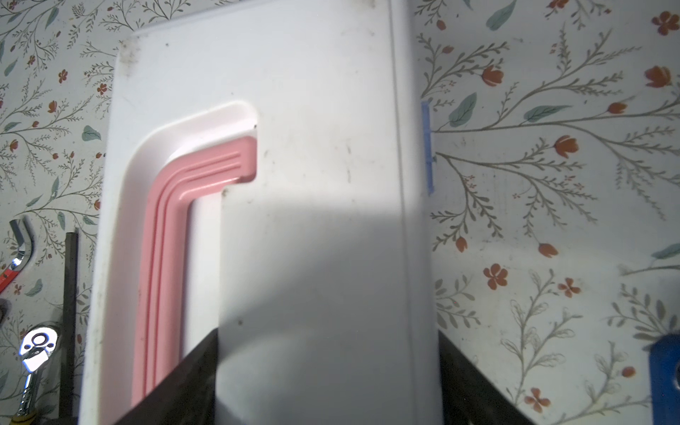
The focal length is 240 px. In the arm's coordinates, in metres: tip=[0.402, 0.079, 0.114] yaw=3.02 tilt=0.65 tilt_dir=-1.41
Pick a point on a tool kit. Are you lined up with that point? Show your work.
Tool kit: pixel (312, 110)
Spot straight below the gripper: (325, 343)
Offset right in the image ≈ 0.000 m
Offset up in the image ≈ 0.081 m
Image right, in the arm's axes = (cos(yaw), sin(yaw)) = (cos(3.02), sin(3.02)) = (-0.993, 0.121)
Image up, in the arm's axes = (-sin(yaw), cos(yaw)) = (-0.121, -0.993)
Move = offset right · image right + offset up · image up = 0.000 · (-0.993, 0.121) + 0.081 · (-0.121, -0.993) = (-0.010, -0.080) m
Goal = tip + move = (0.402, 0.079) + (-0.010, -0.080) = (0.392, -0.001) m
Distance to move = √((-0.010)² + (-0.080)²) = 0.081 m
Lined up (within 0.02 m)? 0.081 ≥ 0.02, so no
